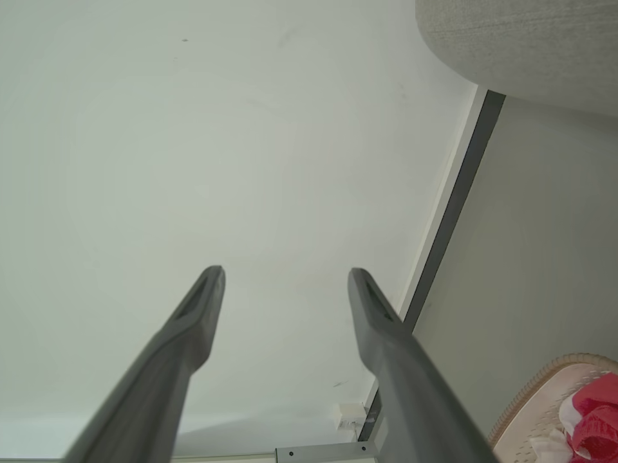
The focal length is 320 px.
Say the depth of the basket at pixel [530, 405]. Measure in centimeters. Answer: ~39.4 cm
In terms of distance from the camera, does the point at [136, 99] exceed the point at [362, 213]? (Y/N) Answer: N
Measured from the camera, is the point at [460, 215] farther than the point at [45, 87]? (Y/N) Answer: Y
